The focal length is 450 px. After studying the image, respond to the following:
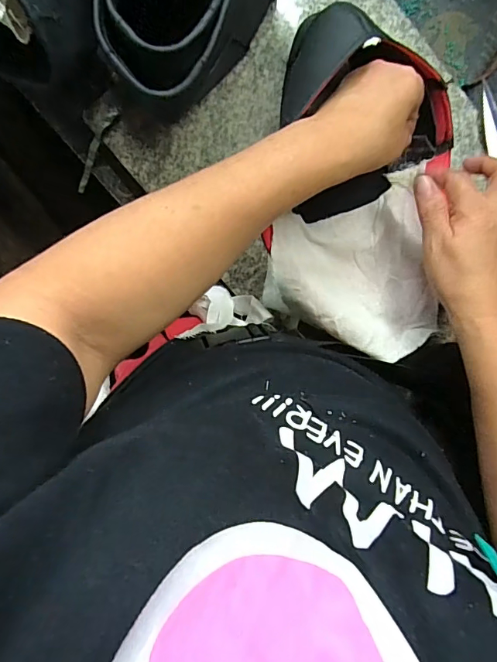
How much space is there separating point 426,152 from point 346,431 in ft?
0.875

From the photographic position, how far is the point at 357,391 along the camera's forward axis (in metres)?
0.309

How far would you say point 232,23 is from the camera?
340 millimetres

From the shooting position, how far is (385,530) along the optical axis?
0.223 meters

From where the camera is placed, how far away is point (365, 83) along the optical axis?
321 mm

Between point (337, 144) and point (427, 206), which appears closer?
point (337, 144)

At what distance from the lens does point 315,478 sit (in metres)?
0.221

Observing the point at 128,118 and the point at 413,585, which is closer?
the point at 413,585

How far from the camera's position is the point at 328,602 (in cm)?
17.8

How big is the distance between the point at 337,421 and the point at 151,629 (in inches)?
6.57

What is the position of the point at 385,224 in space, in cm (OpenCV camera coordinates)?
(12.1, -9.4, 40.0)

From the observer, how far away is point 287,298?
0.376 metres

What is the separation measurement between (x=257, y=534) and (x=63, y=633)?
2.98 inches

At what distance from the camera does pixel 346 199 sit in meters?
0.401

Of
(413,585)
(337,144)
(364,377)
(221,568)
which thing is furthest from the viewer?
(364,377)

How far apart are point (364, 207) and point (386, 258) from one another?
0.050 m

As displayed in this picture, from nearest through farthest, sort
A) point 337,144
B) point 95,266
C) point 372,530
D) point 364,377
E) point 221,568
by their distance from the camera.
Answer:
point 221,568 → point 372,530 → point 95,266 → point 337,144 → point 364,377

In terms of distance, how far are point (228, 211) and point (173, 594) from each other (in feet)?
0.668

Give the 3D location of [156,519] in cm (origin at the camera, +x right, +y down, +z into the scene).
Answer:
(-3.1, 6.4, 15.5)

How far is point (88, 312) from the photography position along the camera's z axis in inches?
9.66

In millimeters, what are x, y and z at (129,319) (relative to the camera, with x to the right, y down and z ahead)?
(-70, -7, 267)

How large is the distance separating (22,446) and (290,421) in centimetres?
14.3

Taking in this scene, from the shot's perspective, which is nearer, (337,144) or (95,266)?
(95,266)
